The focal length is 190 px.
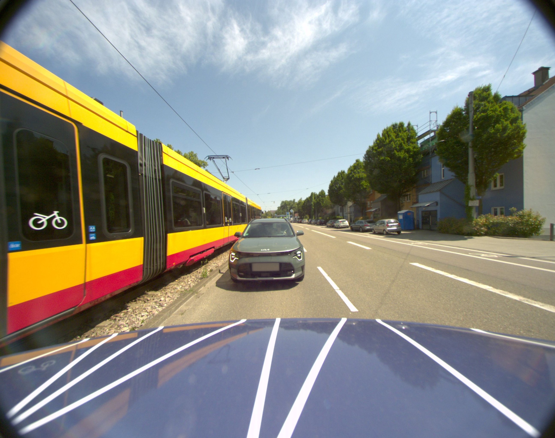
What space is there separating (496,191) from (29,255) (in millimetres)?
25153

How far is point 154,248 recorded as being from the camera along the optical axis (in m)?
4.13

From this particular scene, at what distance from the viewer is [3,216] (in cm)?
339

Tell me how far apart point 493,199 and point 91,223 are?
24842 millimetres

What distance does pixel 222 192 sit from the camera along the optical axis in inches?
350

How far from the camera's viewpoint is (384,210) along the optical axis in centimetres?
2993

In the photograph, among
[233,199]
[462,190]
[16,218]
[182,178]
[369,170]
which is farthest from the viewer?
[369,170]

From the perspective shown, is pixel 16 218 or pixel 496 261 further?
pixel 496 261

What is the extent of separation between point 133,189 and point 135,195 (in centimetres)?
12

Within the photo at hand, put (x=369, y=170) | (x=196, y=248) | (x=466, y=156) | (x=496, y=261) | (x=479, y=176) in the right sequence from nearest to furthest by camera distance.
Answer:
(x=196, y=248)
(x=496, y=261)
(x=479, y=176)
(x=466, y=156)
(x=369, y=170)

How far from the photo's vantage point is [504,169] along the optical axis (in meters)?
15.5

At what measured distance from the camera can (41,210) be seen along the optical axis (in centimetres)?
224

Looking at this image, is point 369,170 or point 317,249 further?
point 369,170

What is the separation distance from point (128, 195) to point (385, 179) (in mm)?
26059

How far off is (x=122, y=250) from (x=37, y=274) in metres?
1.12

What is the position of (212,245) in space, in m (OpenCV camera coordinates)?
(-2.51, 0.92, 7.41)

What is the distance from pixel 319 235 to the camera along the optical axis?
18.7m

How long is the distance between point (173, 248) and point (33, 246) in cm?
268

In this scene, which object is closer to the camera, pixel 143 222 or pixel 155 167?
pixel 143 222

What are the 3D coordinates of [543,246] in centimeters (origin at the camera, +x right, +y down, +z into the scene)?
(1389, 133, 1020)

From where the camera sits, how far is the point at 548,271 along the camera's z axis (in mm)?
5855

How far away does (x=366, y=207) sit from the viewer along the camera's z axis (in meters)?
40.9

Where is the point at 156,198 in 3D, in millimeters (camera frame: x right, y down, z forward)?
(-2710, -497, 4333)
